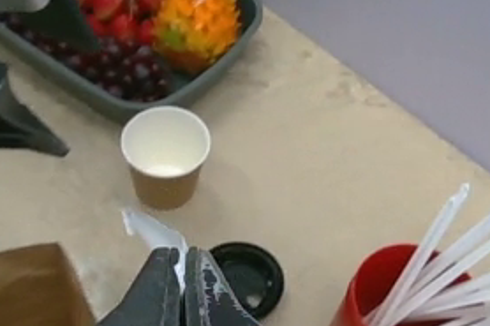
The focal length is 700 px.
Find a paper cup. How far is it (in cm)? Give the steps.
Position in the image: (164, 141)
Opposite edges: (154, 107), (185, 201)
Size in the image = sqrt((185 - 154)^2 + (201 - 107)^2) = 99 px
True size ≈ 10.2 cm
Distance from the camera = focal length * true size / size in the image = 700 * 10.2 / 99 = 72.1 cm
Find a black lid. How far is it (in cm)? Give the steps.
Position in the image: (254, 275)
Opposite edges: (236, 243), (272, 308)
Size in the image = sqrt((272 - 236)^2 + (308 - 243)^2) = 74 px
True size ≈ 7.6 cm
Distance from the camera = focal length * true size / size in the image = 700 * 7.6 / 74 = 71.9 cm
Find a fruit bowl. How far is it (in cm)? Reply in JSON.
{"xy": [152, 80], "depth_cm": 79.0}
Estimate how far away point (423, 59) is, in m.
0.788
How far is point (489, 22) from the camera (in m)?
0.700
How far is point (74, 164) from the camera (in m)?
0.782
